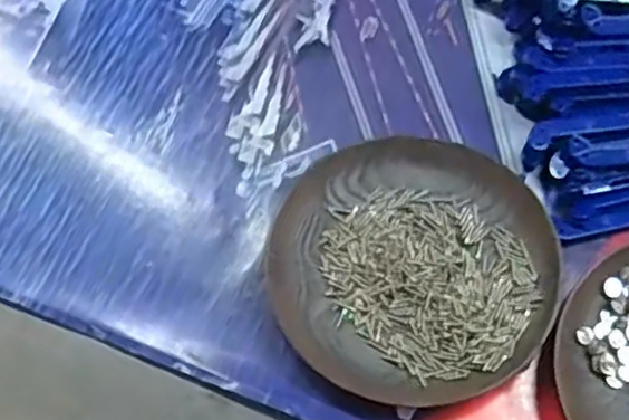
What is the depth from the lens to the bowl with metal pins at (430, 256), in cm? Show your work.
Edge pixels: (264, 273), (561, 273)
Real size across the view: about 12.4 cm
Size in pixels = 561 - 264 = 297 px
Focal length: about 750 px
Distance from the camera = focal length * real size / size in pixels = 750 * 12.4 / 297 = 31.3 cm
